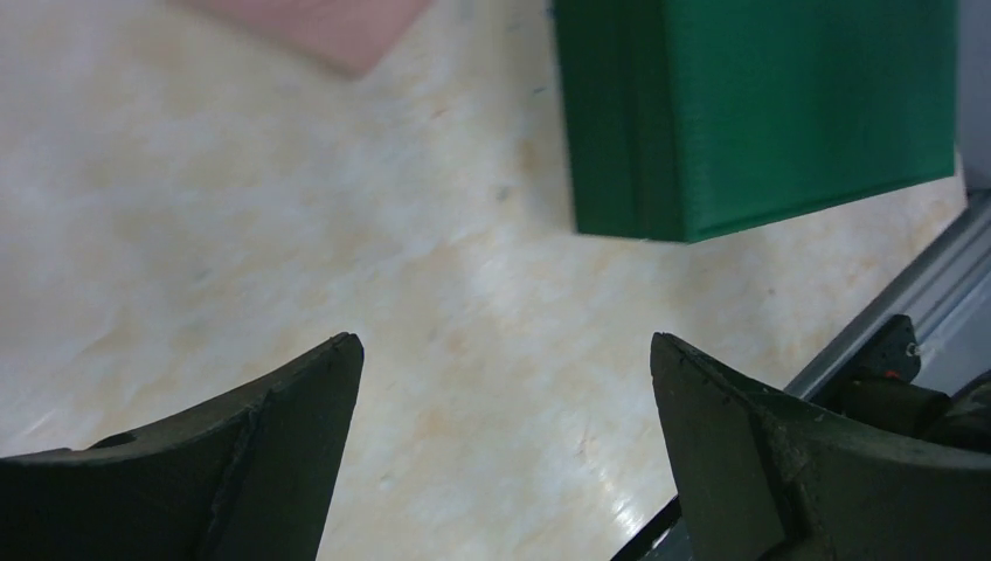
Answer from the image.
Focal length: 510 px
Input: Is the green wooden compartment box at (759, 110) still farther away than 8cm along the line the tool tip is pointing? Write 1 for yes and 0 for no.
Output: 1
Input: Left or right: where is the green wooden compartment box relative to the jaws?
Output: right
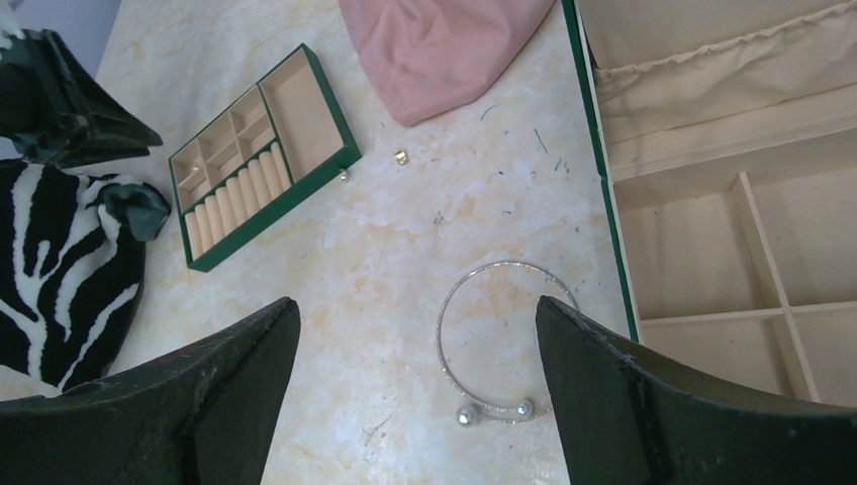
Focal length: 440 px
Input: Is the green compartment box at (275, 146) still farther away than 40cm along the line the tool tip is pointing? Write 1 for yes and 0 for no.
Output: 0
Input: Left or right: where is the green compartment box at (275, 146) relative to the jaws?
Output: left
